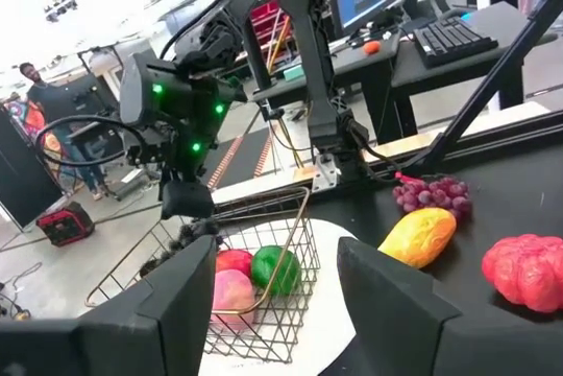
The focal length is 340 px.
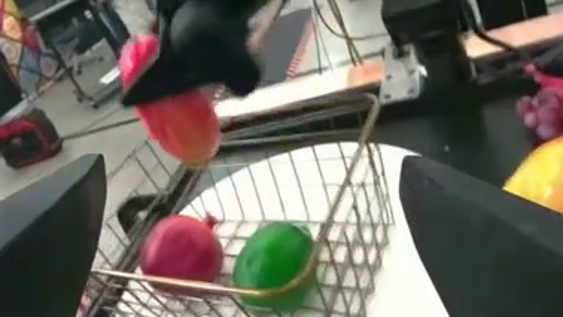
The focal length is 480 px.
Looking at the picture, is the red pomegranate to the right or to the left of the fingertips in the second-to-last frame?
right

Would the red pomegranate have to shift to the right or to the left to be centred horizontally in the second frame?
right

